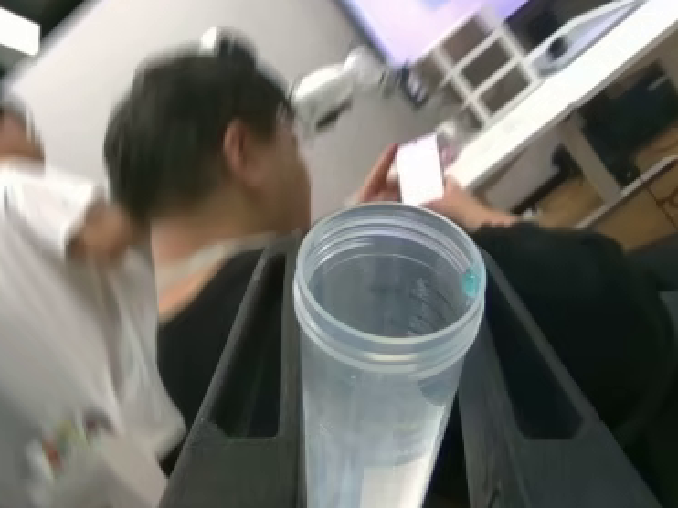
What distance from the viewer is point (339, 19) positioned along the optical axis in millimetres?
2848

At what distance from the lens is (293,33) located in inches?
112.70

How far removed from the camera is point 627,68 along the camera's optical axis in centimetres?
132.7

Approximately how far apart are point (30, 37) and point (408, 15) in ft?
6.53

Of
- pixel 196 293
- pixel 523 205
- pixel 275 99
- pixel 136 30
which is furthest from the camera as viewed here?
pixel 523 205

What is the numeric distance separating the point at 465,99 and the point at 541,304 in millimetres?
1343

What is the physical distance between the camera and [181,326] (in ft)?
1.93

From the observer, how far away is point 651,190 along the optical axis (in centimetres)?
234.7

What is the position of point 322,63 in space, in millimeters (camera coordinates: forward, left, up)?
(2884, 81, 918)

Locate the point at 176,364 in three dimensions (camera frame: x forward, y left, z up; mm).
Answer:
(604, 169, -115)

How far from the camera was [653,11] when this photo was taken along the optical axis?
4.891 ft

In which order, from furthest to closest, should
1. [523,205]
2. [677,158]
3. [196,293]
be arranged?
[523,205]
[677,158]
[196,293]

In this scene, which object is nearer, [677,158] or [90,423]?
[677,158]

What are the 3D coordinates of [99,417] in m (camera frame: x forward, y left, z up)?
(3.022, 1.257, -0.859)

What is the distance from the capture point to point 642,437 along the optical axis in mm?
546

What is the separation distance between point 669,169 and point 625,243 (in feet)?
1.53

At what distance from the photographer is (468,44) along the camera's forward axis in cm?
173.0

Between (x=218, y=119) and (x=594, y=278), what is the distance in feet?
1.28

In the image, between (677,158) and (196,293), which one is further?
(677,158)

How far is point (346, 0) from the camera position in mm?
2590

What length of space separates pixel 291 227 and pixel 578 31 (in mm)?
1697

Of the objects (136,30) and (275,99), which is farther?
(136,30)

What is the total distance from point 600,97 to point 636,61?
159.5cm
